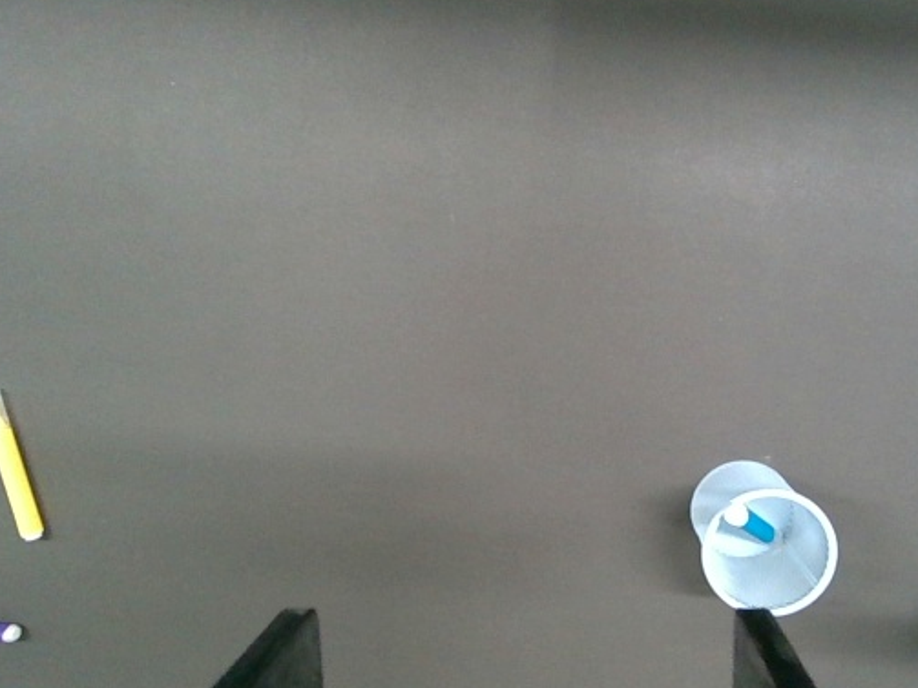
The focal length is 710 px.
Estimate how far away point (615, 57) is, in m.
0.524
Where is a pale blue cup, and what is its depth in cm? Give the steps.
Pixel: (792, 573)
Endpoints: (699, 482), (817, 600)
Size in pixels = sqrt((817 - 699)^2 + (600 - 482)^2) = 167 px
Physical size ≈ 12.6 cm
Distance from the camera = focal length * physical size / size in pixels = 710 * 12.6 / 167 = 53.6 cm
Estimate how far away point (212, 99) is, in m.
0.545
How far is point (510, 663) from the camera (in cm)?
60.4
